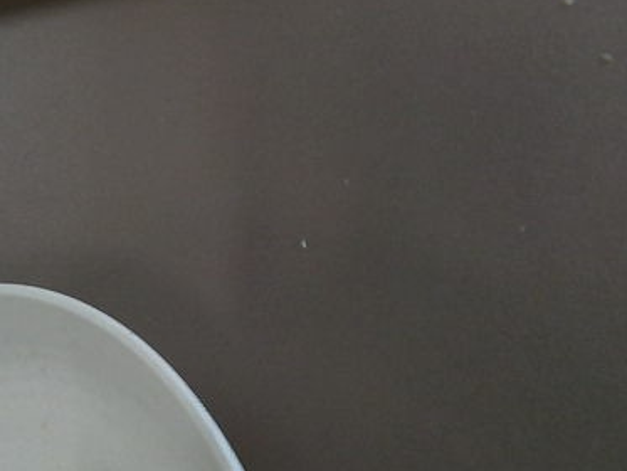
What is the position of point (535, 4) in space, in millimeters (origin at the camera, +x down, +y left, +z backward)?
(-58, -56, -207)

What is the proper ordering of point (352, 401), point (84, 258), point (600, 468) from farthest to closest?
point (84, 258) → point (352, 401) → point (600, 468)

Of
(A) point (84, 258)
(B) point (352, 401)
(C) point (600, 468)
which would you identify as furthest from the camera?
(A) point (84, 258)

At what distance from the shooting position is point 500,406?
0.183 meters

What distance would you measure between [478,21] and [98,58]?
0.404ft

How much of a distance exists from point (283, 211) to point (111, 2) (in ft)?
0.341

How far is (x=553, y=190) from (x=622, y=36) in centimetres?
4.1

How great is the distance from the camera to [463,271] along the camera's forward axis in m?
0.194

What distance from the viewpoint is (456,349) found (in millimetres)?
190

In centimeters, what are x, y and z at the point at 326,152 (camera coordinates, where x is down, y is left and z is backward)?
(-2.3, -0.3, -21.7)

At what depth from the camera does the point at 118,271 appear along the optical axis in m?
0.231

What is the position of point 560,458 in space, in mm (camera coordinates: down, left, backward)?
(49, -54, -175)

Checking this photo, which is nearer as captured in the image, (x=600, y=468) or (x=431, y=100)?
(x=600, y=468)

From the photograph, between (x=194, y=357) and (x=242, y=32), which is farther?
(x=242, y=32)

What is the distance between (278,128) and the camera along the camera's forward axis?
224 millimetres

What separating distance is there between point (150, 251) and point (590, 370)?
0.123 metres

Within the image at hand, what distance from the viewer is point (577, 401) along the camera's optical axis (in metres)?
0.177

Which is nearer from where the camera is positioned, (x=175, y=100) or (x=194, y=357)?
(x=194, y=357)

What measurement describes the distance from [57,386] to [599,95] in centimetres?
16.0

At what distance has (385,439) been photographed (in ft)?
0.620

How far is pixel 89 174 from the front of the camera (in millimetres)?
245

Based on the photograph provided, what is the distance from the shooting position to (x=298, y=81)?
226 millimetres
